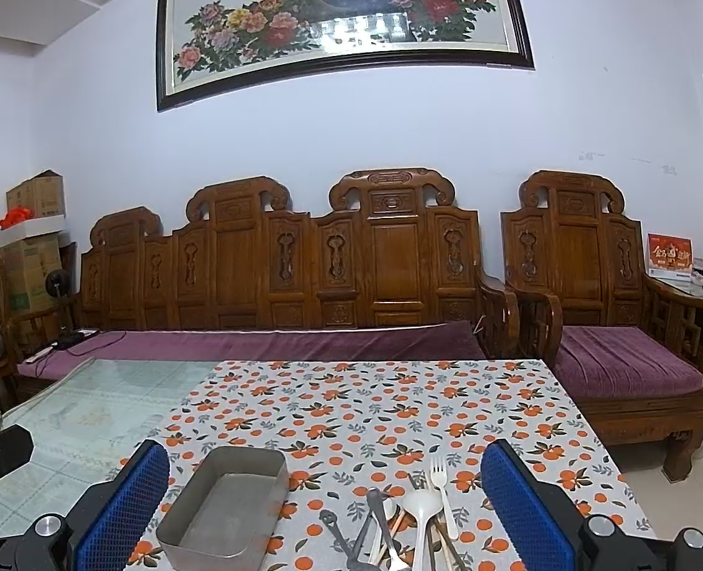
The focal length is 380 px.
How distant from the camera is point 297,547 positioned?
38.2 centimetres

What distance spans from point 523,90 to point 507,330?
1158 millimetres

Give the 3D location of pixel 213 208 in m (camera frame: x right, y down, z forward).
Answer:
(-0.643, -0.378, 1.709)

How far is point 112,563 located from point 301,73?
5.997 feet

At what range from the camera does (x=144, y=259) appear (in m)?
1.779

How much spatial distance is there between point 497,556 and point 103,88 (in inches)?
102.45

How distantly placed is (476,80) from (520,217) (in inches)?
24.93

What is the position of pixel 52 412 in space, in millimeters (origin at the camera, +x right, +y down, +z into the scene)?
(-754, 295, 711)

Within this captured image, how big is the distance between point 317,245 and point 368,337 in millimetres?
469

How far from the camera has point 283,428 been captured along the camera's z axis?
66.0 centimetres

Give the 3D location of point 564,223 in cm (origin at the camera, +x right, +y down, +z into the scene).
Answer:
(90.9, -28.9, 145.3)

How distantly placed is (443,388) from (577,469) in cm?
35.6

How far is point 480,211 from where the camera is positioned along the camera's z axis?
5.115ft

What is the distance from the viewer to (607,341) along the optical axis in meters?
1.187

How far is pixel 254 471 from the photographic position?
519 millimetres

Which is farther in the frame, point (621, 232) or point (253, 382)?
point (621, 232)

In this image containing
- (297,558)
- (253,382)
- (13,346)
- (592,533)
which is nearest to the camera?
(592,533)

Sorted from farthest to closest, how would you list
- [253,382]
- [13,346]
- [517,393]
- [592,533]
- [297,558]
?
[13,346] → [253,382] → [517,393] → [297,558] → [592,533]

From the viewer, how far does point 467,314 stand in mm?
1505

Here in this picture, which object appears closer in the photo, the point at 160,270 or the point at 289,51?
the point at 289,51

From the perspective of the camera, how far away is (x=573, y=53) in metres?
1.337

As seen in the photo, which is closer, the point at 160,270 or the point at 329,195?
the point at 329,195

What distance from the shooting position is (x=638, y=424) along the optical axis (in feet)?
2.862
